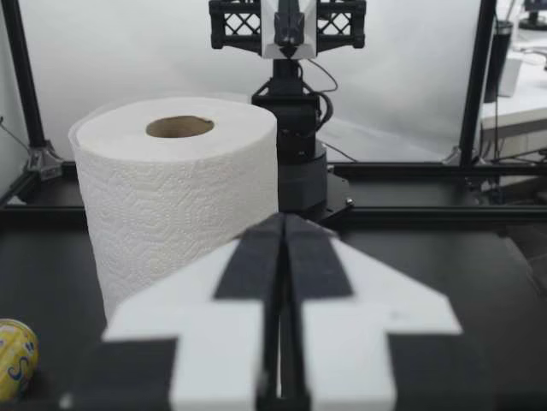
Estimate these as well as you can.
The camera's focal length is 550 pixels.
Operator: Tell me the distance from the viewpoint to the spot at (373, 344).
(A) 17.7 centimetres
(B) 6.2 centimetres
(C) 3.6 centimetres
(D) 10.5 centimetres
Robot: (B)
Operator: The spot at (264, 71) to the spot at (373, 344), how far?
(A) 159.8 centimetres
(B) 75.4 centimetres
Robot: (B)
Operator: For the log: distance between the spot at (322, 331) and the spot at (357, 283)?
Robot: 1.3 centimetres.
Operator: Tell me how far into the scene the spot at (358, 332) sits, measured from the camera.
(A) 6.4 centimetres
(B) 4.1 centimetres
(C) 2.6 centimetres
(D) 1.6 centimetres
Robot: (A)
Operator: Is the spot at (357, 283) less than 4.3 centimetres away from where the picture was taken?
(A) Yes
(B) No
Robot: (B)
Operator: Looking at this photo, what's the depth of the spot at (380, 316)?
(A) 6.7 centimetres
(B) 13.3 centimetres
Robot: (A)
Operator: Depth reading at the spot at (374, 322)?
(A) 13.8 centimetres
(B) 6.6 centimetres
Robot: (B)
